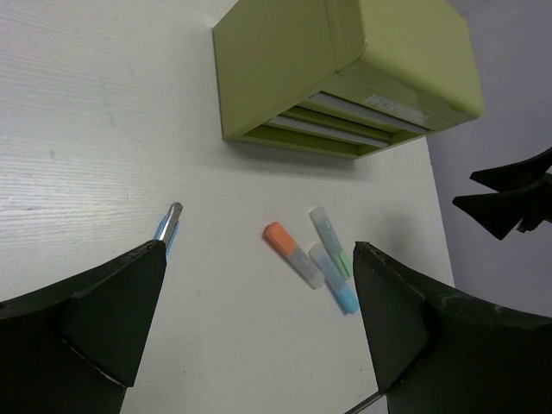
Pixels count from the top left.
Question: distance left right from fingers to the orange-capped pen @ x=282, y=241? Roughly is fine. Tell me briefly.
Answer: Probably 2 cm to the right.

Question: How far off are the gripper fingertips from the pale brand label @ x=415, y=116? Roughly is fine. Tell me briefly.
Answer: It measures 34 cm.

Question: Give the depth of the orange-capped pen @ x=282, y=241 relative to the camera. Roughly is fine. Tell me briefly.
Answer: 43 cm.

